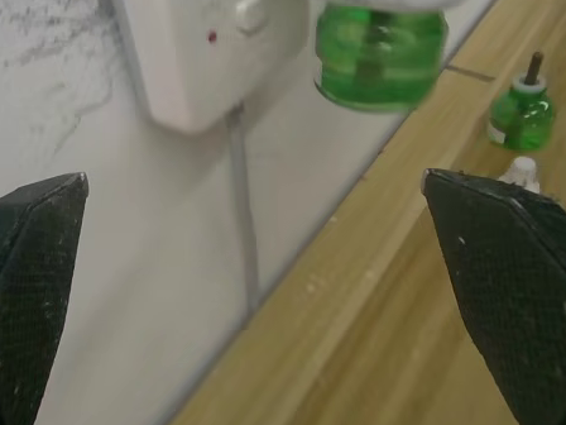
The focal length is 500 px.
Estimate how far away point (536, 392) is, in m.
0.07
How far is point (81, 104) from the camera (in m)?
0.17
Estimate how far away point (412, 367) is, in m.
0.29
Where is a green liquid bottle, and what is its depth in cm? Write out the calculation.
Position in the image: (378, 55)
Edge pixels: (318, 56), (440, 64)
Size in the image = sqrt((440 - 318)^2 + (64 - 56)^2) = 122 px
Physical size: about 4.4 cm
Depth = focal length * physical size / size in the image = 500 * 4.4 / 122 = 18.0 cm
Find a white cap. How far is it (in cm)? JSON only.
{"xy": [519, 172], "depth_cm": 35.0}
